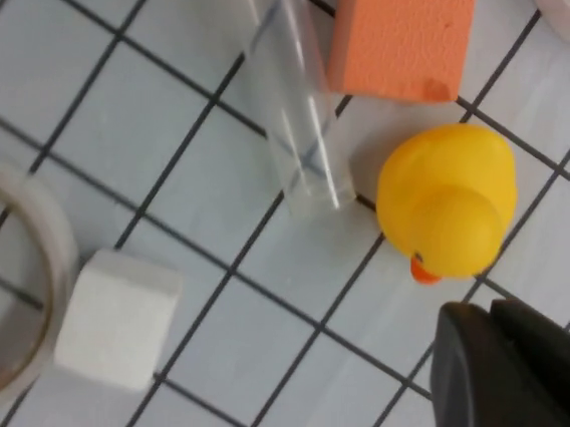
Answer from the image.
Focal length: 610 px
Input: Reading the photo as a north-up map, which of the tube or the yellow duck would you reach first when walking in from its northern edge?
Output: The tube
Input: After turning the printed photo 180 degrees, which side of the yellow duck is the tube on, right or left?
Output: Right
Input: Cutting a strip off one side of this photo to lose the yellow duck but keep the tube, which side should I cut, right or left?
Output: Right
